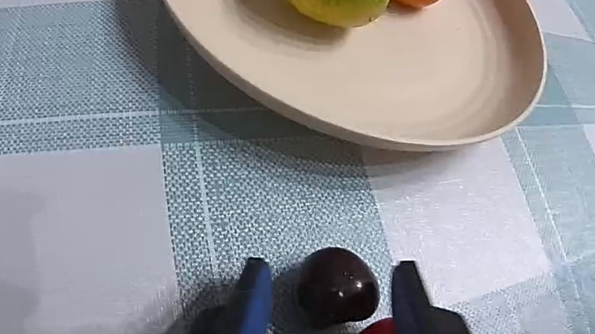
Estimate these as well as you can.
If you cut the photo in half but wanted to keep the part of the plate located at (449, 73), which half would you throw away, left or right? left
Which side should I shove the plate located at (449, 73) from, right or left, so it slides out of the frame across the more distant side edge? right
